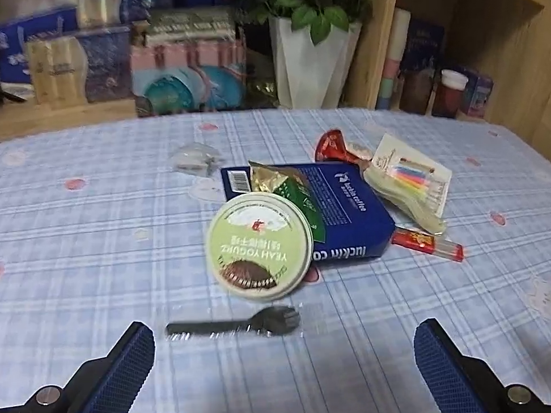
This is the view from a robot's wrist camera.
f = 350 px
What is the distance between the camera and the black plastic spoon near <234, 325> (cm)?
I'd say 26.4 centimeters.
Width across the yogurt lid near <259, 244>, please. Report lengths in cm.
Something like 8.5 centimeters.
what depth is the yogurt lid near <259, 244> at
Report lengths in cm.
27.1 centimeters, roughly.
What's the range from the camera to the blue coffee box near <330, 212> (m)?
I'd say 0.322 meters.
